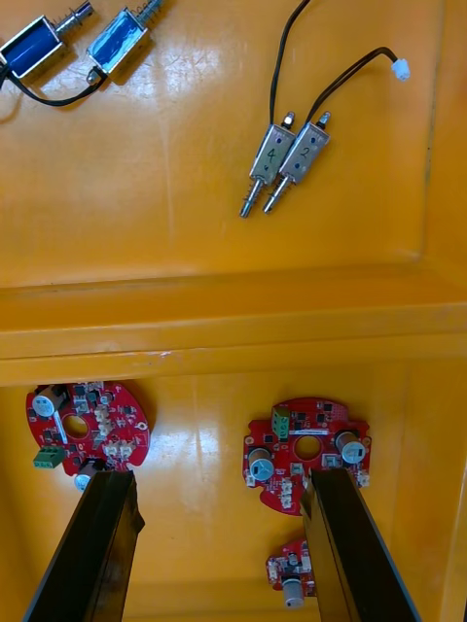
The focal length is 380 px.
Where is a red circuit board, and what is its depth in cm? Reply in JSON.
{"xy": [289, 480], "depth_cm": 27.3}
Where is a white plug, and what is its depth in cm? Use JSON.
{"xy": [401, 68], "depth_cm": 16.5}
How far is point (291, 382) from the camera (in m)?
0.26
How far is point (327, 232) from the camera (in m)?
0.23
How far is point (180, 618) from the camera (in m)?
0.33
